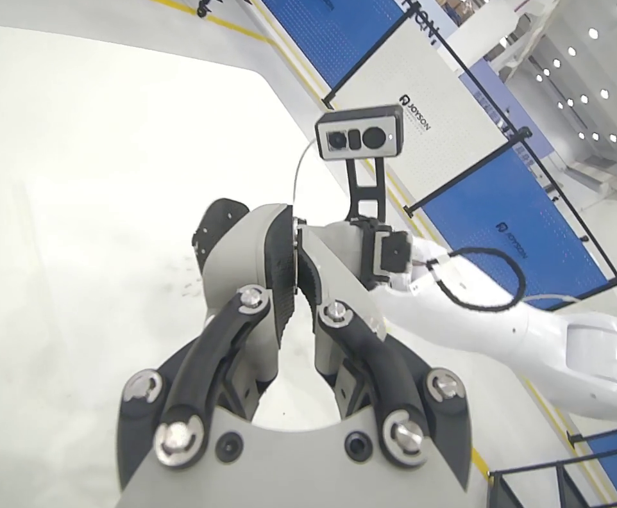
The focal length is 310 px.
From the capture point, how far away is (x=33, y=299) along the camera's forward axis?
217 millimetres

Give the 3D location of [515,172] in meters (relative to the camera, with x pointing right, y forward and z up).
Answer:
(1.759, 2.537, 0.686)

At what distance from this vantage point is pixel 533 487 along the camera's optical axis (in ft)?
6.889

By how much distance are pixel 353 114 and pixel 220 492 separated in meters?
0.237

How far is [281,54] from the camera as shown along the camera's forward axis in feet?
9.591

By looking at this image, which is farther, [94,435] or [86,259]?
[86,259]

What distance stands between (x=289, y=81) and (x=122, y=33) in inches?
62.12

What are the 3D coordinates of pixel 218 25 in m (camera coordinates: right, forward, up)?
(-0.712, 2.248, 1.806)

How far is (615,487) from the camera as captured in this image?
2.939 m

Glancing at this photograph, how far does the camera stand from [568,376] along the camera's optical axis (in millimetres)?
360

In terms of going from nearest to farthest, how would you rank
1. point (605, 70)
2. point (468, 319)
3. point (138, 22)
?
point (468, 319), point (138, 22), point (605, 70)

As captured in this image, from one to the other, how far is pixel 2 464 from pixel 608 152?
300.62 inches

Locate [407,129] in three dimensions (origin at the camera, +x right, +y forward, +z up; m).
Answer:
(0.939, 2.835, 1.175)

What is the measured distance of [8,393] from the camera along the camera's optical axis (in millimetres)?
187

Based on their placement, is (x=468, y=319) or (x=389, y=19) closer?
(x=468, y=319)

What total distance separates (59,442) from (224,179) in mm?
330

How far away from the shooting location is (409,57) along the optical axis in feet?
8.569

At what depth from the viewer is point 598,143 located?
5.090m

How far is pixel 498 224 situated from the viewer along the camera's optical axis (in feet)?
8.988

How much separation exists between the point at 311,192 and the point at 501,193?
105.63 inches

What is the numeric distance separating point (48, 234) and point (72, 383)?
121mm

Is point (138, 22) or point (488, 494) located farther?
point (488, 494)

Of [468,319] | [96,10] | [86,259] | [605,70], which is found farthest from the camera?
[605,70]
